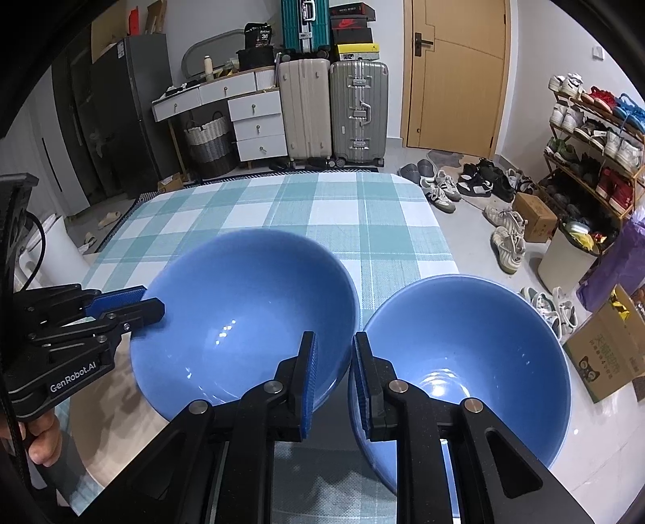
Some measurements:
the counter stand suitcases located at (334, 108) distance from the white dresser located at (238, 117): 702 mm
the floor located at (476, 241) distance from viewpoint: 1131 mm
closer one (the counter stand suitcases located at (334, 108), pixel (140, 328)): pixel (140, 328)
depth diff the white dresser located at (238, 117) - pixel (246, 77): 218 mm
pixel (252, 360) camera depth: 210 mm
